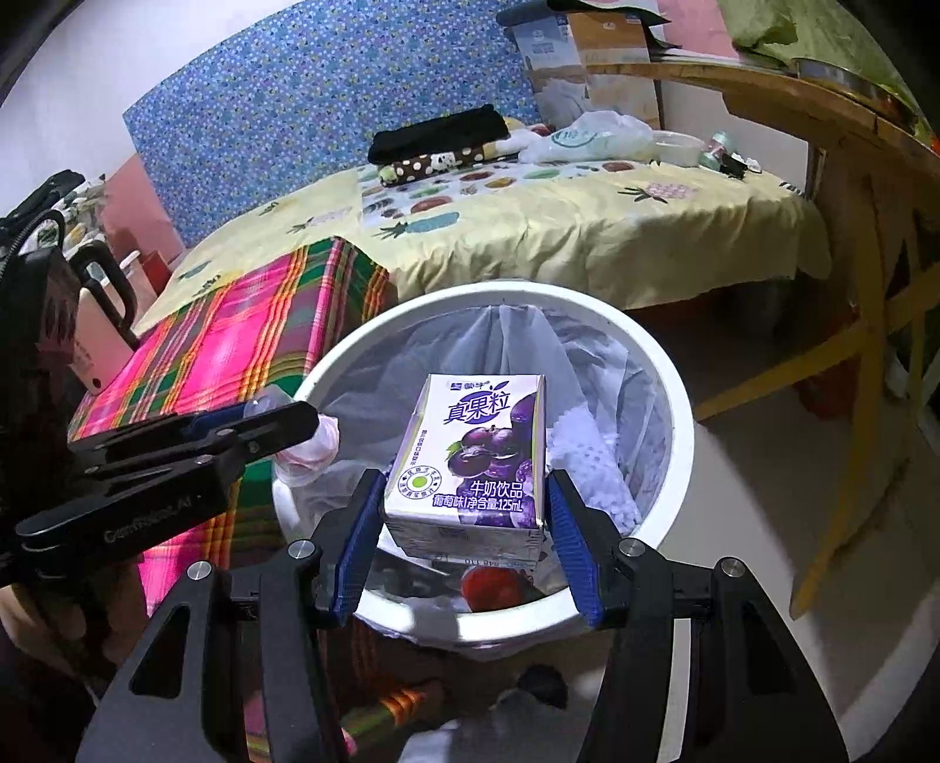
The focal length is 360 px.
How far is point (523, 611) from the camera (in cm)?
11.6
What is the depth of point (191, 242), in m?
1.186
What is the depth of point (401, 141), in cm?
89.0
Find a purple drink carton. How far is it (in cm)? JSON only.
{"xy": [465, 493], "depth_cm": 10.6}
